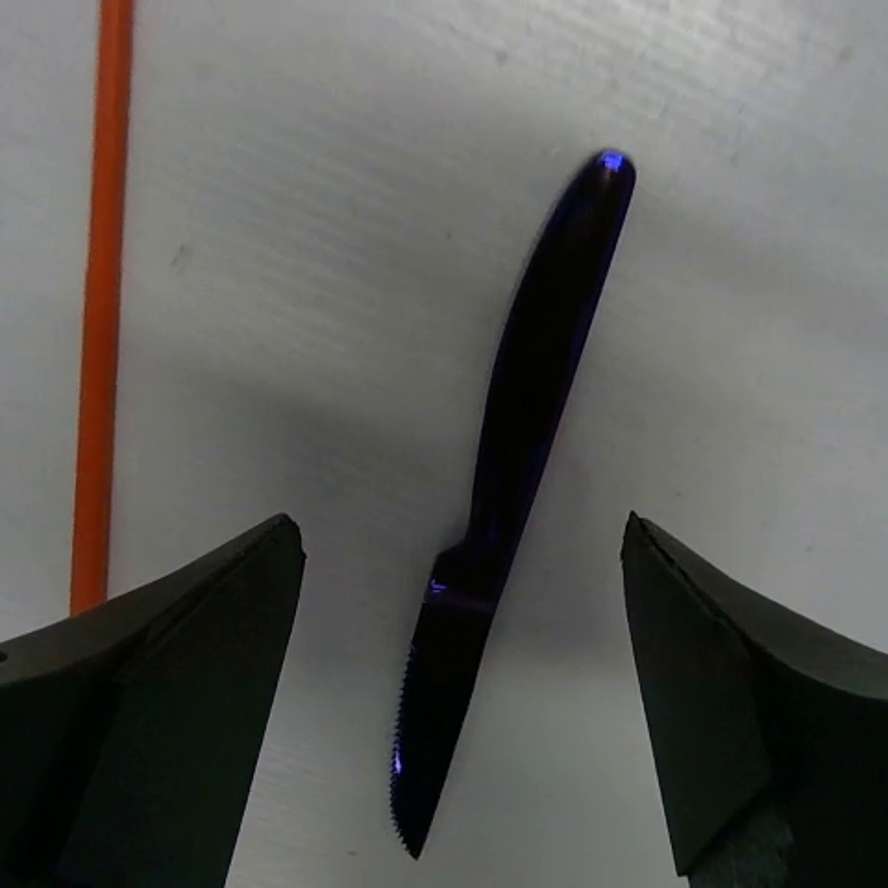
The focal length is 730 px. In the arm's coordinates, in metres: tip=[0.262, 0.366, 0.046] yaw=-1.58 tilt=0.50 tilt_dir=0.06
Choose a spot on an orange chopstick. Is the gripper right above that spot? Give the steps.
Orange chopstick: at (111, 106)
Where the gripper would land: (471, 478)
Error right in the picture: about -0.071 m
Error up in the picture: about 0.081 m
Picture right, in the arm's axes = (cos(yaw), sin(yaw)) = (cos(-1.58), sin(-1.58)) = (-0.009, -1.000)
Picture up, in the arm's axes = (-sin(yaw), cos(yaw)) = (1.000, -0.009)
Move = error right * picture right + error up * picture up = -0.071 * (-0.009, -1.000) + 0.081 * (1.000, -0.009) = (0.082, 0.070) m
Target = tip + move = (0.262, 0.366) + (0.082, 0.070) = (0.344, 0.436) m
Length of the move = sqrt(0.082^2 + 0.070^2) = 0.108 m
Lined up (within 0.02 m)? 0.108 >= 0.02, so no
